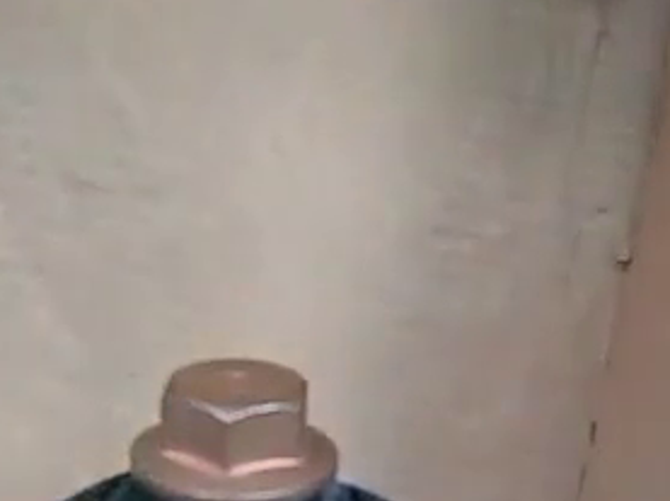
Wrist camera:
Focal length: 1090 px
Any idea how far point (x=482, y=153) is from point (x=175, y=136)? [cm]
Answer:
5.4
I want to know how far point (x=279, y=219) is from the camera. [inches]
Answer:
7.5
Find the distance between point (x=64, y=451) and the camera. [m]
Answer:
0.186
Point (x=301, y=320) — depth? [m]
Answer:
0.187
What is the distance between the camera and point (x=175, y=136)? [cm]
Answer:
19.3
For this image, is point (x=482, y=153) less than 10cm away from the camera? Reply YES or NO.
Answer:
NO.
